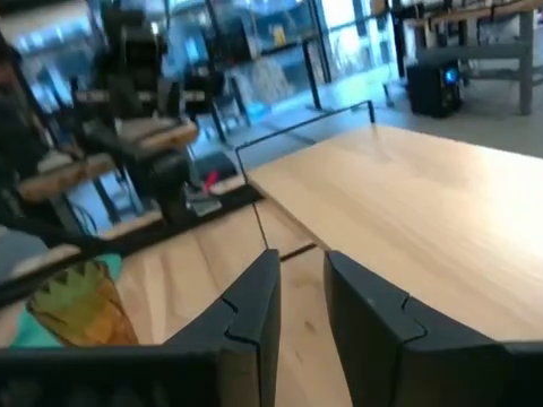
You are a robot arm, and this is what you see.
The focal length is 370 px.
point (132, 61) depth - 50 centimeters
point (132, 61) / point (201, 251) distance - 31 centimeters
point (201, 251) camera distance - 63 centimeters
less depth (point (309, 195) vs point (379, 76)) - Point (309, 195)
